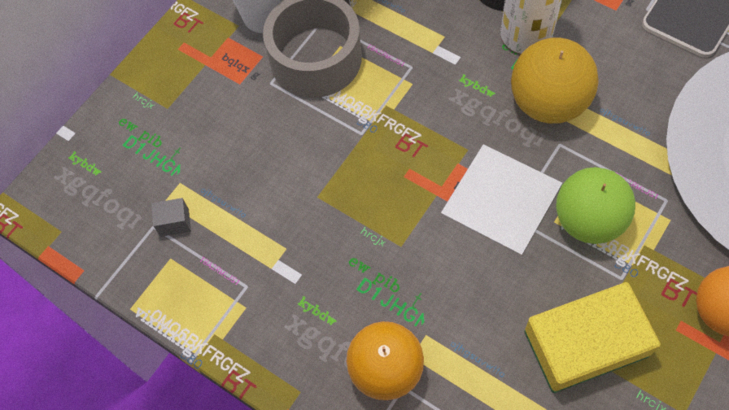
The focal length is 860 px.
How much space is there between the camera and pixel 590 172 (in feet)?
2.478

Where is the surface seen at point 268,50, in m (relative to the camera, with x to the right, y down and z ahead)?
(-0.094, -0.151, 0.840)

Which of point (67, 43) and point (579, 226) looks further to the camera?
point (67, 43)

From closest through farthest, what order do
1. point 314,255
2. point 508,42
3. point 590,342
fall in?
point 590,342, point 314,255, point 508,42

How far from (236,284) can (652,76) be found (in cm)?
45.7

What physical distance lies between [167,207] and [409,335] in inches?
10.17

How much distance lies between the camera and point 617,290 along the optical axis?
73.0cm

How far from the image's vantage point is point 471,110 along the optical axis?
85.5 cm

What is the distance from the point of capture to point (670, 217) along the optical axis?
796 mm

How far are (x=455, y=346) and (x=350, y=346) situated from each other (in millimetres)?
99

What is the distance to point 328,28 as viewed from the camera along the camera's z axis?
902mm

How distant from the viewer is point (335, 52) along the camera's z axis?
0.892m

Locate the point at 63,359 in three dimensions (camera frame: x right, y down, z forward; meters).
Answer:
(-0.541, 0.277, 1.554)

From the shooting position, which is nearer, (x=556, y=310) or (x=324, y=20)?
(x=556, y=310)

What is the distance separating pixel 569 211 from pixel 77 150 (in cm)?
47.9

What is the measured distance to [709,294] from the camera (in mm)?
718

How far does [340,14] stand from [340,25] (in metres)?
0.021

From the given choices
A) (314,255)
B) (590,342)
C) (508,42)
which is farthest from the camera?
(508,42)

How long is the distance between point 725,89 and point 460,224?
0.292 meters

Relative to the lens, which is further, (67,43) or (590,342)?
(67,43)

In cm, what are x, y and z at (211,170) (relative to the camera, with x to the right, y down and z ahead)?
(-14.9, -3.4, 84.1)

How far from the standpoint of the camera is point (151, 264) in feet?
2.632

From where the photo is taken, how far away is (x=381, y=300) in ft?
2.546
